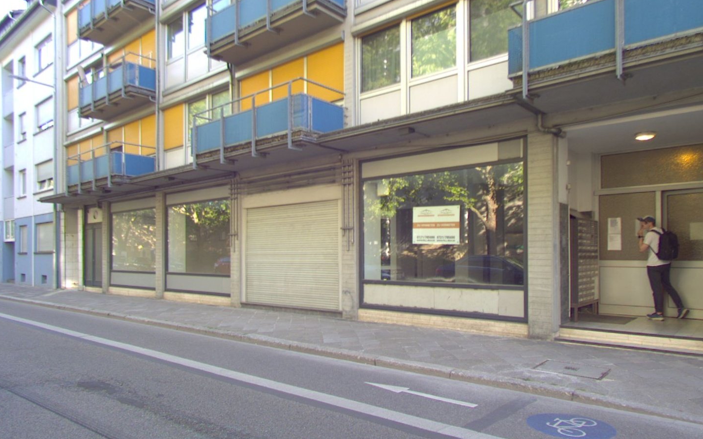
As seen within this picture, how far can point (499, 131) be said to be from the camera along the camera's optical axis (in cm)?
852

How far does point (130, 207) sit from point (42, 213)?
27.7 ft

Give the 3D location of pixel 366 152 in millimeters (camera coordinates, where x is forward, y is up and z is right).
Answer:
(10336, 1351, 295)

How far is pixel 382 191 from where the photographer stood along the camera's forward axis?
10559 millimetres

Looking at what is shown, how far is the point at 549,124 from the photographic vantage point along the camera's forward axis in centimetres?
800

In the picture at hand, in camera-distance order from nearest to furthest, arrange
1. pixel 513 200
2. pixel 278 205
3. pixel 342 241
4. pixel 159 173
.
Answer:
1. pixel 342 241
2. pixel 278 205
3. pixel 159 173
4. pixel 513 200

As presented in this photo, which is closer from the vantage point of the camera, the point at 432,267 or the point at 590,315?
the point at 590,315

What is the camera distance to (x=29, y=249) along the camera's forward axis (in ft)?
77.0

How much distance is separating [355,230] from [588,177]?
467 cm

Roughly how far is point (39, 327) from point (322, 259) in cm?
664

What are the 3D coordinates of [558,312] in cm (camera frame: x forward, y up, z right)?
(788, -145, 330)

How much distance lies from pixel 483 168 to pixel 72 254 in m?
18.8

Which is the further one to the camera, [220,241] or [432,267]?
[220,241]

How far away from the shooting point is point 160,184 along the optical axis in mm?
15003

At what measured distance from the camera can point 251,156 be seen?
11.0 metres

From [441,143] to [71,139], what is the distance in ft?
58.3

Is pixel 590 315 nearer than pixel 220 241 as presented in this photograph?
Yes

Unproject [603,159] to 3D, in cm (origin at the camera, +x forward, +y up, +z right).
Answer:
(982, 113, 491)

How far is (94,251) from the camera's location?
1887 cm

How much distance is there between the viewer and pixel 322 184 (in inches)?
443

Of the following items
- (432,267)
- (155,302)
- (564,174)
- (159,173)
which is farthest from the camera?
(432,267)

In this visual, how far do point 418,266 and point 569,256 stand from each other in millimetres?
12374

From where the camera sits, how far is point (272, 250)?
12295 millimetres
